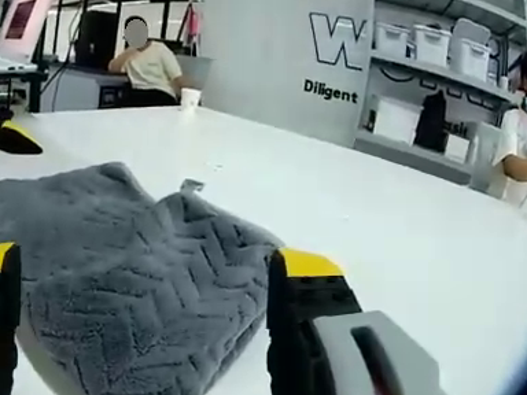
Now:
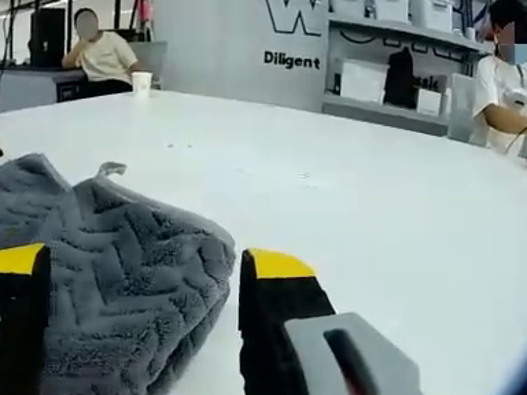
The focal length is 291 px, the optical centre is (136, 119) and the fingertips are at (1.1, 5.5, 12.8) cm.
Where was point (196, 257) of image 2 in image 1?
[263, 262]
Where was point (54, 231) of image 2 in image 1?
[154, 233]
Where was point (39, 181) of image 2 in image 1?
[116, 187]
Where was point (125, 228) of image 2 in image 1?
[211, 236]
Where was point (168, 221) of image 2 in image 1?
[245, 233]
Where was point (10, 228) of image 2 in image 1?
[100, 227]
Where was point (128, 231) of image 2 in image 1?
[213, 238]
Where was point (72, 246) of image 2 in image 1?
[169, 247]
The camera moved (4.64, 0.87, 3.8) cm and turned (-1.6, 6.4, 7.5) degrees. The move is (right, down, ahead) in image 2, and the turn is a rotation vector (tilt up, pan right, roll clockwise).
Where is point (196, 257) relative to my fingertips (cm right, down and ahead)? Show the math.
Same point in image 1: (263, 262)
Lens distortion: too large to triangulate
Estimated depth ~ 13.8 cm
Right of the camera ~ 3.1 cm
Down from the camera ~ 7.2 cm
From the fingertips = (right, down, depth) - fingertips = (3.1, 7.2, 13.8) - (1.1, 5.5, 12.8) = (2.0, 1.7, 1.0) cm
Would the fingertips close on that exact spot? maybe
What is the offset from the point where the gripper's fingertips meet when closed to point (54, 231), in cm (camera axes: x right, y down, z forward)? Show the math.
Same point in image 1: (154, 233)
Lens distortion: too large to triangulate
Estimated depth ~ 14.8 cm
Right of the camera ~ -4.6 cm
Down from the camera ~ 6.2 cm
From the fingertips = (right, down, depth) - fingertips = (-4.6, 6.2, 14.8) - (1.1, 5.5, 12.8) = (-5.7, 0.7, 2.0) cm
Would the fingertips close on that exact spot? no
